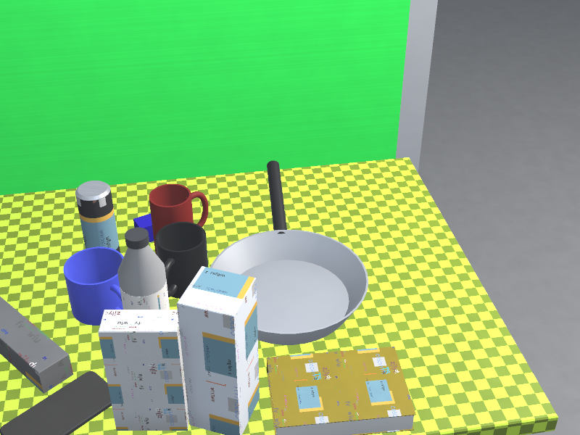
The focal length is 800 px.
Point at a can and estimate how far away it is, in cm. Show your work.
Position in the image: (97, 215)
Opposite edges: (91, 180), (101, 246)
Span in pixels = √((101 − 91)² + (246 − 180)²) = 67 px
Physical span ≈ 10.5 cm
Depth = focal length × physical span / span in pixels = 800 × 10.5 / 67 = 125.4 cm
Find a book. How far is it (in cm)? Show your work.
Position in the image: (339, 393)
Opposite edges: (270, 399), (407, 388)
Span in pixels = √((407 − 270)² + (399 − 388)²) = 137 px
Physical span ≈ 17.7 cm
Depth = focal length × physical span / span in pixels = 800 × 17.7 / 137 = 103.4 cm
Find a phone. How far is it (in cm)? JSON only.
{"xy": [64, 409], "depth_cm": 103.0}
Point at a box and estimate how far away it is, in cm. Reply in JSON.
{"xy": [220, 349], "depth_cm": 91.9}
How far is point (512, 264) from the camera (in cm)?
242.1
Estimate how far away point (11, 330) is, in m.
1.101
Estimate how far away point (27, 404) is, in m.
1.047
